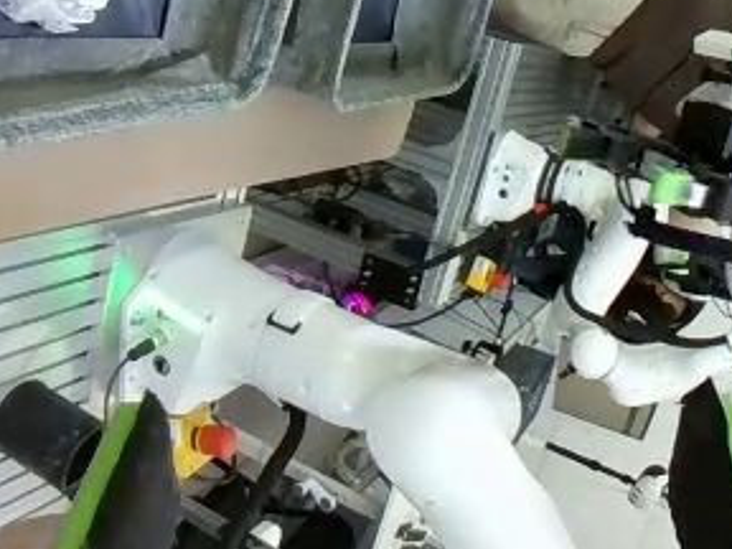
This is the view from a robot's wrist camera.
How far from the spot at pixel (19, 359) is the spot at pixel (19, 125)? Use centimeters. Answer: Around 46.0 centimeters.
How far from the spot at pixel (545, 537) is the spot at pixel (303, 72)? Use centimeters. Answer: Around 45.5 centimeters.
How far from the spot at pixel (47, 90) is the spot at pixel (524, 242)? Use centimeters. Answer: Around 161.0 centimeters.
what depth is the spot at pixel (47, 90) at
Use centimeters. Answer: Around 48.0 centimeters.
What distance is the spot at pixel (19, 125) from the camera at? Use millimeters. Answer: Around 417 millimeters.
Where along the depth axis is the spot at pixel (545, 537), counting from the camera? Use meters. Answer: Around 0.795 meters.
